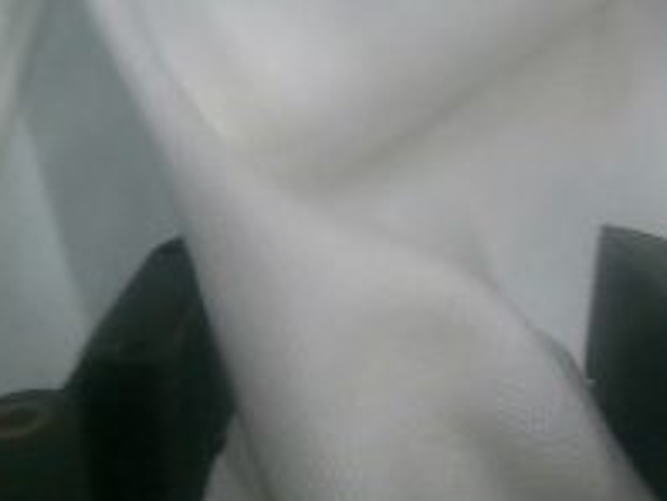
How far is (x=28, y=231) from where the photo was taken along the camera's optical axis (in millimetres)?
147

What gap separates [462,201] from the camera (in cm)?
15.1

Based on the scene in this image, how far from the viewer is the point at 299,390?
8.3cm

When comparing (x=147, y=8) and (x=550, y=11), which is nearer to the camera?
(x=147, y=8)

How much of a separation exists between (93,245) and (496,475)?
0.300ft

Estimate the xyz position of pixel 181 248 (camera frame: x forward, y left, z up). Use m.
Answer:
(0.096, 0.020, 0.000)

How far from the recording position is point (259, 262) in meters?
0.087

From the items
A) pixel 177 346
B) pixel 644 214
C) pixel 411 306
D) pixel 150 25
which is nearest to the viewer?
pixel 177 346

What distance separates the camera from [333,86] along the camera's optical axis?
0.471ft

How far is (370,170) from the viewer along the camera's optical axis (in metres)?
0.152

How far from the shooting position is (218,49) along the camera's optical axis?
0.138 m

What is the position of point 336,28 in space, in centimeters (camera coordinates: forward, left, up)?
(14.6, -0.1, 4.4)

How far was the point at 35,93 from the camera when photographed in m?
0.161

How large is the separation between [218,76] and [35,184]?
0.155ft

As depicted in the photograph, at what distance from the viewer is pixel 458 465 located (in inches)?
3.56

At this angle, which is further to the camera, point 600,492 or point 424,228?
point 424,228

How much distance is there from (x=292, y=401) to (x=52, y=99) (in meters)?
0.109

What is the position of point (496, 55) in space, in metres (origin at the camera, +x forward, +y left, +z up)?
(0.157, -0.035, 0.042)

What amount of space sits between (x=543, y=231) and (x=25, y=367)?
4.11 inches

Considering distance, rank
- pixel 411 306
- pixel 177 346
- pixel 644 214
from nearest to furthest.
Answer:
pixel 177 346
pixel 411 306
pixel 644 214

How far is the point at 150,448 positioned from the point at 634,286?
5.8 centimetres

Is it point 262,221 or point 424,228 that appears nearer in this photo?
point 262,221
